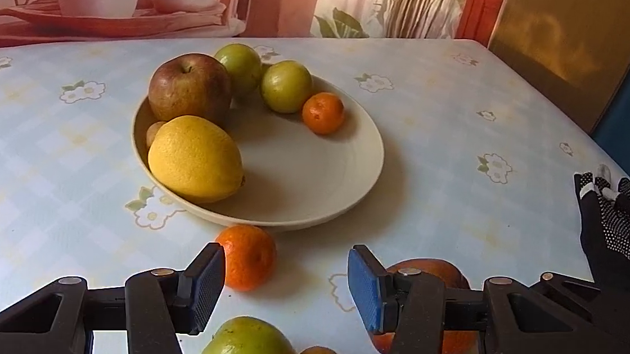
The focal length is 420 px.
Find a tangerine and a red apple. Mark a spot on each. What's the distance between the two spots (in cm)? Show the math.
Tangerine: pixel (322, 112), depth ~ 34.6 cm
Red apple: pixel (190, 84), depth ~ 29.9 cm
Difference in the image plane ~ 10.0 cm
Depth difference = 34.6 - 29.9 = 4.7 cm
Straight-line distance = sqrt(difference in the image plane**2 + depth difference**2) = sqrt(10.0**2 + 4.7**2) = 11.0 cm
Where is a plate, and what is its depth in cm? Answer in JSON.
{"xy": [303, 177], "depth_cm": 31.9}
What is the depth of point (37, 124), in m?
0.321
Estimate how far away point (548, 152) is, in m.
0.410
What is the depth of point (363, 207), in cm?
31.2
